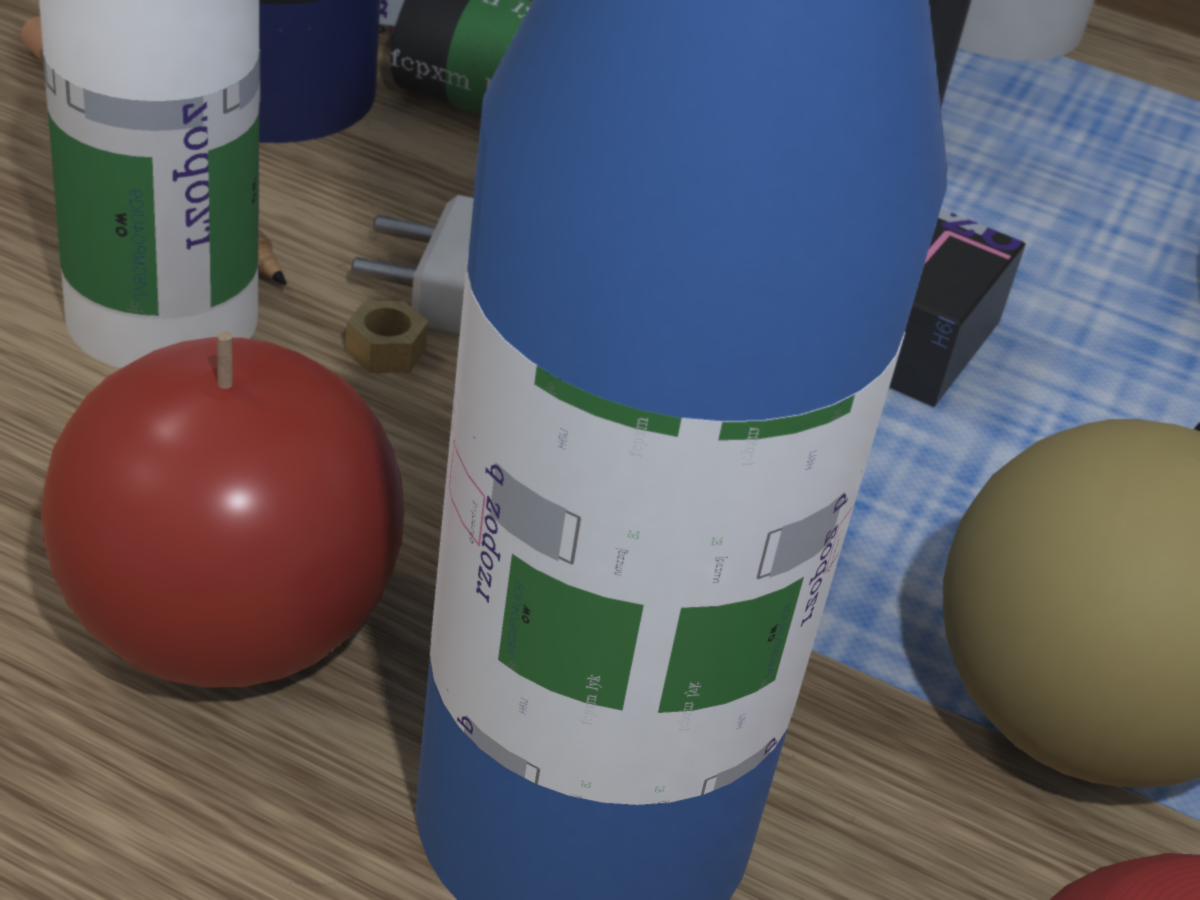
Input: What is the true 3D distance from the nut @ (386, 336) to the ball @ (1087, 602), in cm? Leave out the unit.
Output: 17.3
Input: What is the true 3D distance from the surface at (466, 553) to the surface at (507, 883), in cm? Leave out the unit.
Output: 6.3
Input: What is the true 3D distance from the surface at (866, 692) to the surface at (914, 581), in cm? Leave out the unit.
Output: 3.5
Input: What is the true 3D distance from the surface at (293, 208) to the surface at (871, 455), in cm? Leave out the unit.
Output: 15.9
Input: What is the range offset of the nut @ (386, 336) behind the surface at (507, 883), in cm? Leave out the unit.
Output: 11.3
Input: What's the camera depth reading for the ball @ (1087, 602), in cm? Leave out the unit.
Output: 29.7
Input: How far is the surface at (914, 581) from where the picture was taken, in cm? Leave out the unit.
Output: 37.2
